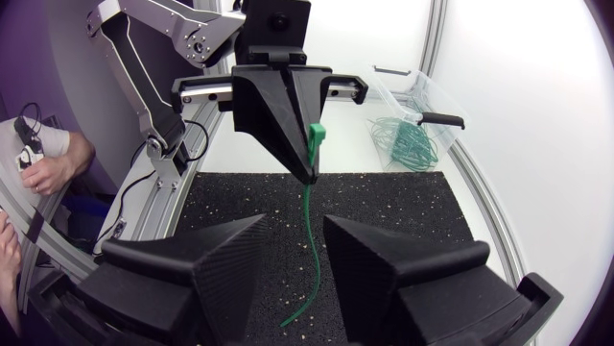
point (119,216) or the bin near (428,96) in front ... Point (119,216).
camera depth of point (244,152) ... 21 inches.
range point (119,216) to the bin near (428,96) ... 33 inches.
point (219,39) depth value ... 9 inches.
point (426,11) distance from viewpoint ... 20 inches.
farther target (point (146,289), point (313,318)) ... Point (313,318).
